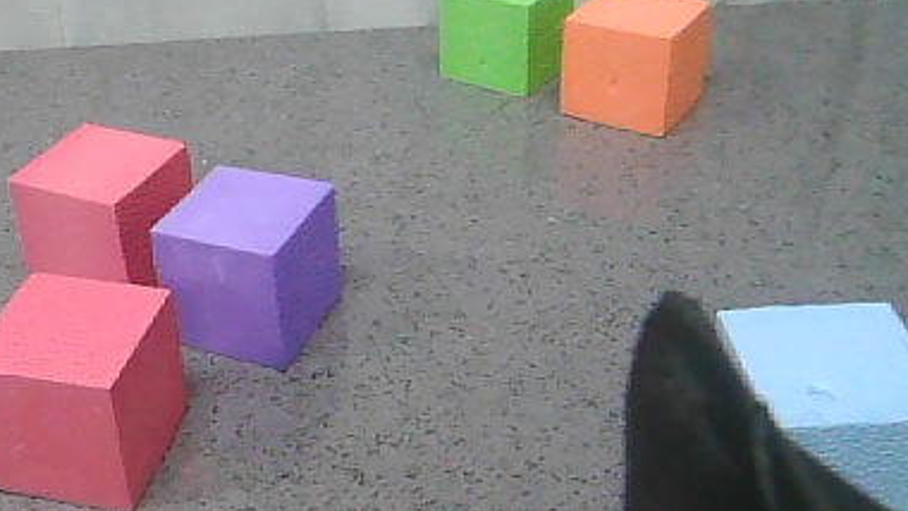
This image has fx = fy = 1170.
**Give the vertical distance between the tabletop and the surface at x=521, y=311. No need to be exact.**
0 mm.

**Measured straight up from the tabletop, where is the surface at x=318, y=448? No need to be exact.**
0 mm.

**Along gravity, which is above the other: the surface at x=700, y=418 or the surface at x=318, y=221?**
The surface at x=700, y=418.

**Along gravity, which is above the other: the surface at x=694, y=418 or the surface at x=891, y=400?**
The surface at x=694, y=418.

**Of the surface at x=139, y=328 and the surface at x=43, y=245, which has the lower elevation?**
The surface at x=43, y=245.

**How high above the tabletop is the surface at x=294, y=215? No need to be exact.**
60 mm.

